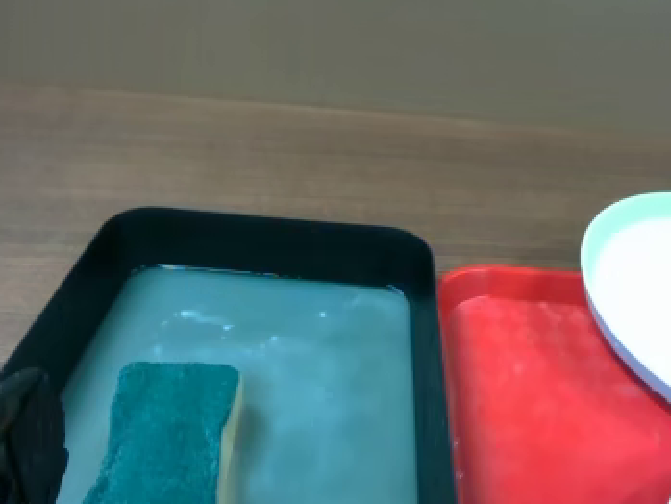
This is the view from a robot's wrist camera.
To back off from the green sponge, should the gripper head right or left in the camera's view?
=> Right
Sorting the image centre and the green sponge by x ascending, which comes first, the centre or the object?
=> The object
